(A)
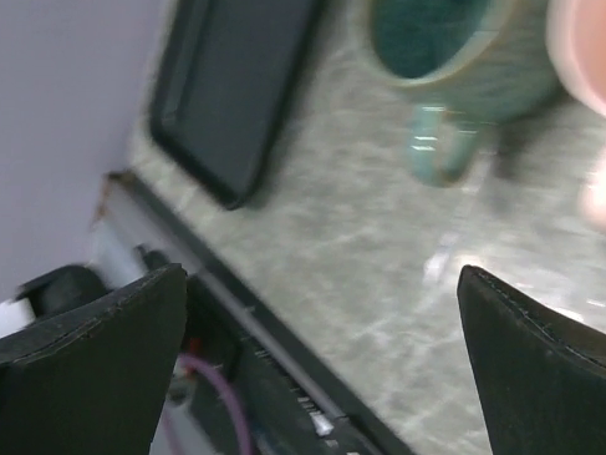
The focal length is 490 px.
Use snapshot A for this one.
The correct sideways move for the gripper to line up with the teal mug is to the right.
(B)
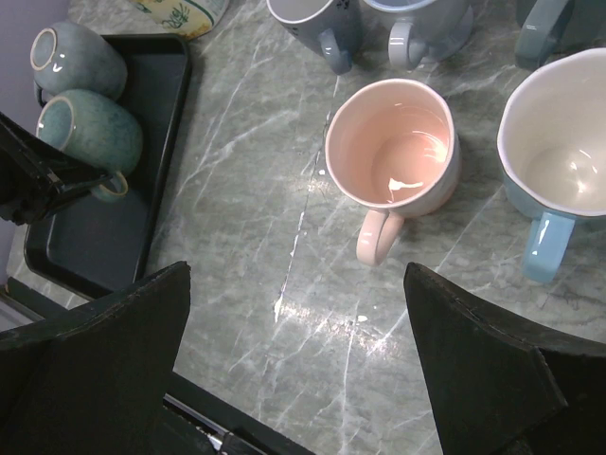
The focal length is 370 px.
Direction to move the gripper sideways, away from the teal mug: right.
